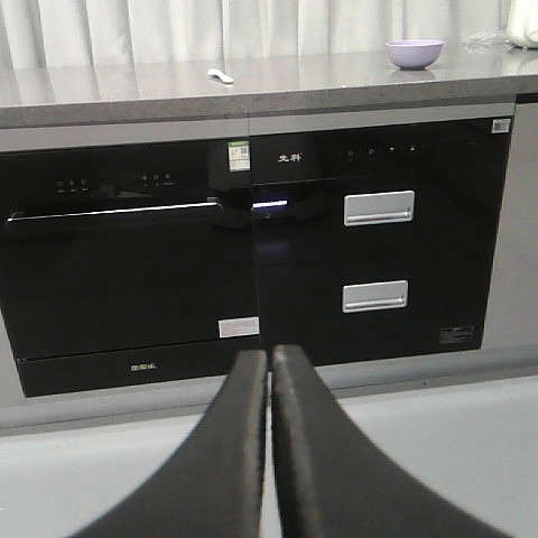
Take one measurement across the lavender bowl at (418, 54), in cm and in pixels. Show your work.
True size ≈ 11.1 cm
Edge pixels: (388, 54), (438, 54)
Size in pixels = 438 - 388 = 50 px
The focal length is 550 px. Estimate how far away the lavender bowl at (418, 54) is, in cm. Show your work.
Depth = focal length · true size / size in pixels = 550 · 11.1 / 50 = 122.1 cm
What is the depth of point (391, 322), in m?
1.410
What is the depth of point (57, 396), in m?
1.392
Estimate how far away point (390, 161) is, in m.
1.227
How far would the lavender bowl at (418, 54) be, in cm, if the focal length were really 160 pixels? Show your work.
Depth = focal length · true size / size in pixels = 160 · 11.1 / 50 = 35.5 cm
